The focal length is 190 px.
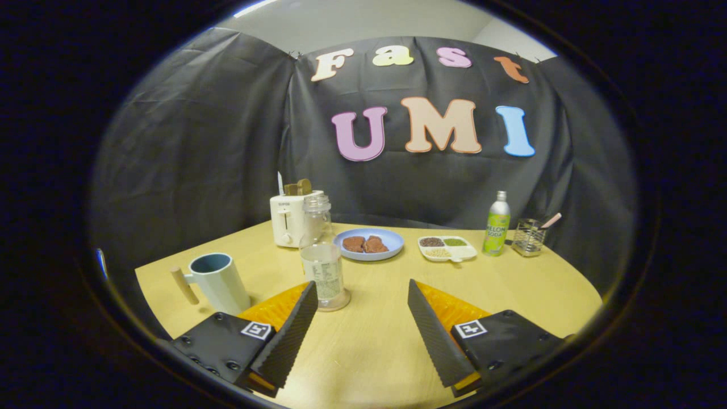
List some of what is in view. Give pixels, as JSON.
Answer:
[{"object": "wooden table", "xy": [528, 284]}]

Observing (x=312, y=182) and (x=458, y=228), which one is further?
(x=312, y=182)

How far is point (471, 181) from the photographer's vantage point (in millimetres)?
718

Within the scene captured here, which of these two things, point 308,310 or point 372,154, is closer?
point 308,310

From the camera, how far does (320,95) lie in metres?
0.924

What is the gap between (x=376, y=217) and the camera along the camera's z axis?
3.047 ft

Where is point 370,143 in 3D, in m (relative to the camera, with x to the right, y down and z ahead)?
(0.006, -0.385, 0.864)

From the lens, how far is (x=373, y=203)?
3.023 ft

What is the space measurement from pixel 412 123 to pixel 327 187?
0.591 m

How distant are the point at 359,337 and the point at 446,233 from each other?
1.578 ft

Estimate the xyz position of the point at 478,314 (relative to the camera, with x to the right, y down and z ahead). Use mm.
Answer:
(64, 70, 79)

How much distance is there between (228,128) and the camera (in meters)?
0.625

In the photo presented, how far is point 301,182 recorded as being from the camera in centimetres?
57.5

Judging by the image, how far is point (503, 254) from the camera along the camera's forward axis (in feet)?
1.321

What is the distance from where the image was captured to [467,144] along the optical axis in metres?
0.689

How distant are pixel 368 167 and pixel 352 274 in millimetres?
657

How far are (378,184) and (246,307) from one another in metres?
0.790

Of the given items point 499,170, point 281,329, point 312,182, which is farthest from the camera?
point 312,182
